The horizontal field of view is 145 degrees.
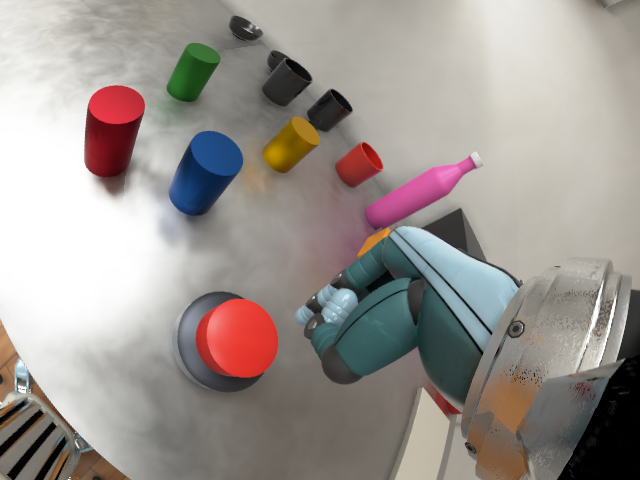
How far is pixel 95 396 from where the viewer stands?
0.129 m

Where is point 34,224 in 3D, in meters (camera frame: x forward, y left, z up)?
(0.134, 0.286, 0.016)

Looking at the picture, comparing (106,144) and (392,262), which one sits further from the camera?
(106,144)

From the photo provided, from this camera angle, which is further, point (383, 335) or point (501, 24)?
point (501, 24)

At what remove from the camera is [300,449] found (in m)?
0.241

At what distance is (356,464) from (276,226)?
400mm

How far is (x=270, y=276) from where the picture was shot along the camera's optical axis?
33.5 centimetres

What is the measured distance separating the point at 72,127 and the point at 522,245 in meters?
1.069

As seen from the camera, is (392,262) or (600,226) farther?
(600,226)

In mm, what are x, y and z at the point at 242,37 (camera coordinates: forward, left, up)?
(553, 229, 599)

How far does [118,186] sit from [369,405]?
481 mm

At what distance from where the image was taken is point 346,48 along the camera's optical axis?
595mm

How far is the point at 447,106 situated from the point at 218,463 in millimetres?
846

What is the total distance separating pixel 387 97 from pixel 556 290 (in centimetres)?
74.0

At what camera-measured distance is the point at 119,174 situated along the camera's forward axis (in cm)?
22.8

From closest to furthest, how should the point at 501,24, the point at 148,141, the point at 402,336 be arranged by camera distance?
the point at 402,336
the point at 148,141
the point at 501,24

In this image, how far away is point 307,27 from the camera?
599 mm

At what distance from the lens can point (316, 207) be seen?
475 millimetres

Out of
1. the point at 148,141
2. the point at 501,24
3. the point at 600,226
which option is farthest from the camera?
the point at 600,226

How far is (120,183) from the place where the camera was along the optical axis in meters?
0.226

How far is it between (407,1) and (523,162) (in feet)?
1.837

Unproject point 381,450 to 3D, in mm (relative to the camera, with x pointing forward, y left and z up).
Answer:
(321, -106, -364)

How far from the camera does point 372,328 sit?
0.077m
